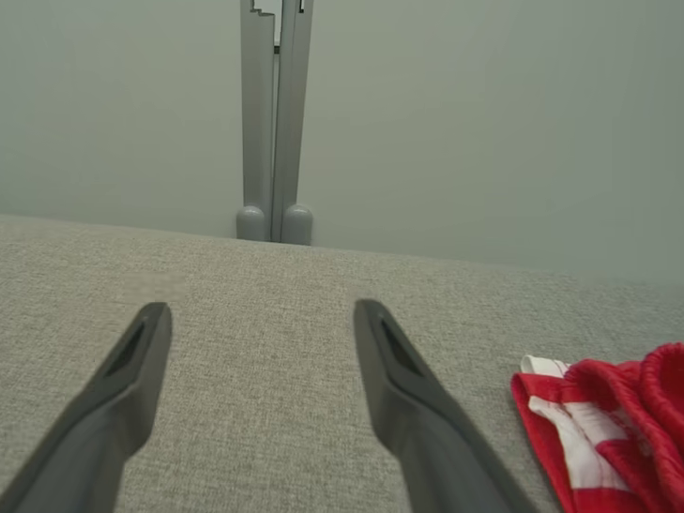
What's the camera depth reading for the point at <82, 503>, in mm? Format: JSON -> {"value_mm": 57}
Where in the image do you see a grey post, and how far from the camera (in mm)? Format: JSON -> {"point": [276, 82], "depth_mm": 502}
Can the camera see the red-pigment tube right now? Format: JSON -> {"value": false}
